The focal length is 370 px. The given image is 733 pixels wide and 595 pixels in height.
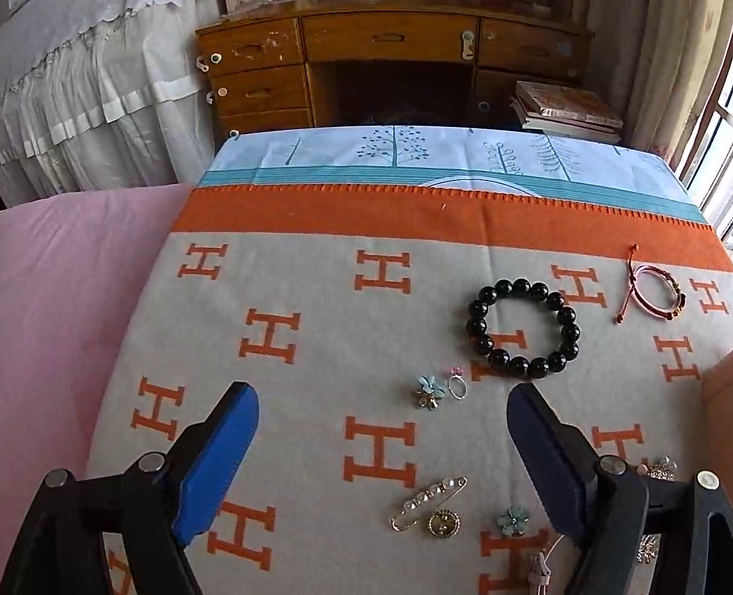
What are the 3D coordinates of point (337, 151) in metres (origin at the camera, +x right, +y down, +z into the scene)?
(-0.036, -0.177, 0.426)

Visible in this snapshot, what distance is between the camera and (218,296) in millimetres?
307

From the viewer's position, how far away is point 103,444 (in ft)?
0.751

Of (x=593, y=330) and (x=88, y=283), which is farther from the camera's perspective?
(x=88, y=283)

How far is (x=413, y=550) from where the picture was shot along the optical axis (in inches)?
7.28

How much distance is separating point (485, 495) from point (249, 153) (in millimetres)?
458

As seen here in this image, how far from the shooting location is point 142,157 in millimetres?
1103

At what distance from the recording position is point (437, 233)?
0.331 m

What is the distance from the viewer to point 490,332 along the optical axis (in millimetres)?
269

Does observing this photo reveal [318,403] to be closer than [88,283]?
Yes

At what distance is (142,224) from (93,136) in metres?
0.897

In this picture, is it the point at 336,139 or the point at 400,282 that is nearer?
the point at 400,282

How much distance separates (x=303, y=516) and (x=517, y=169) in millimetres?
405

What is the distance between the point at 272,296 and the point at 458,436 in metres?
0.183

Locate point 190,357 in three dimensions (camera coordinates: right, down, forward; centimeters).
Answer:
(-14.2, 4.9, 27.3)

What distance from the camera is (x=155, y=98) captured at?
0.919 m

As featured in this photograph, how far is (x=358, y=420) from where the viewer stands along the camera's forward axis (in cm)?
23.8
